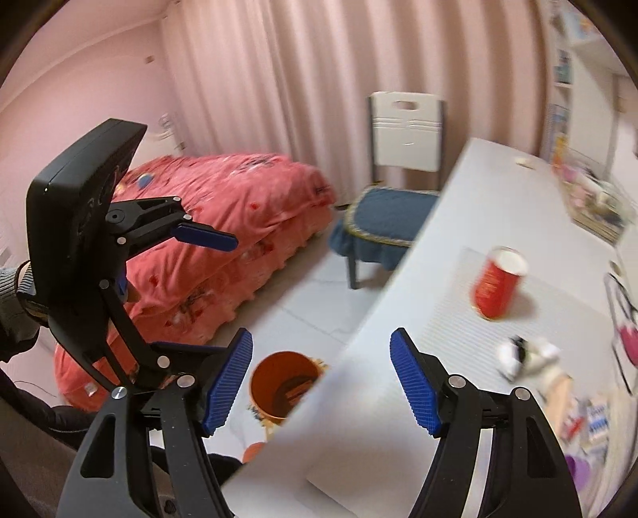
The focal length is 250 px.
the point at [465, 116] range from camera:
34 inches
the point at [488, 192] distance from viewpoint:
19 inches
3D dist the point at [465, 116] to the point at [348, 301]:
45 inches
